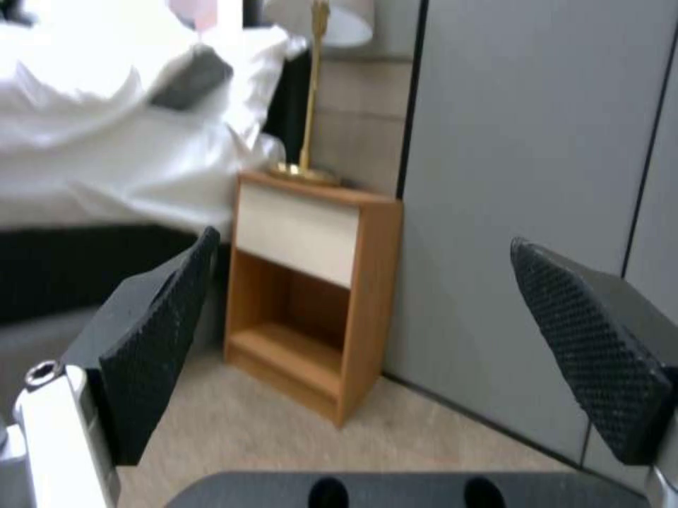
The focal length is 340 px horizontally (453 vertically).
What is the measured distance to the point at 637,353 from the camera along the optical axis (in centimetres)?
7.0

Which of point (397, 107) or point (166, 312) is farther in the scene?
point (397, 107)

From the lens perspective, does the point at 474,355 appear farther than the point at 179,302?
Yes

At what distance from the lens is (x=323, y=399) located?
33.43 inches

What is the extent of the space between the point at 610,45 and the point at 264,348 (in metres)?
1.008

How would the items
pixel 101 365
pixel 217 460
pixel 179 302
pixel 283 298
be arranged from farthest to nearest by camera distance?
pixel 283 298, pixel 217 460, pixel 179 302, pixel 101 365

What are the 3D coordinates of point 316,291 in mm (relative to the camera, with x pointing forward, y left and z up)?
(1148, 66, -80)

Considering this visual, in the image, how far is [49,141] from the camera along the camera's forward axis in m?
0.574

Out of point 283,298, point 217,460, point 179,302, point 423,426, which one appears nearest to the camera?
point 179,302

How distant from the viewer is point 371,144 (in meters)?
1.037

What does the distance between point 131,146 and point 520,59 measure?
3.004 ft

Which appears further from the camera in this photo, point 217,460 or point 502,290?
point 502,290

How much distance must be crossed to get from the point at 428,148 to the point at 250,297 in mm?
613

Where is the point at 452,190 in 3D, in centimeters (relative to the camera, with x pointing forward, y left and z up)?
(94.2, -32.0, 14.1)

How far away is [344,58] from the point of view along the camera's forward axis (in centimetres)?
105.7

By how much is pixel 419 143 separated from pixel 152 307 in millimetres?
970

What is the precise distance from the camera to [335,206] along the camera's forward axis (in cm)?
78.2

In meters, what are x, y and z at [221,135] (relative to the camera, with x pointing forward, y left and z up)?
(0.902, 0.299, 0.245)

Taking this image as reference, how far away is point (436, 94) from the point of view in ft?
3.105

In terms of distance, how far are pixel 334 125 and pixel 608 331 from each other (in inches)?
42.14

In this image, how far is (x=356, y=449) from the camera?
0.760m

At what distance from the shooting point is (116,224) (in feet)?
2.389

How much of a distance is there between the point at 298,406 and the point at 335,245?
32.0 cm
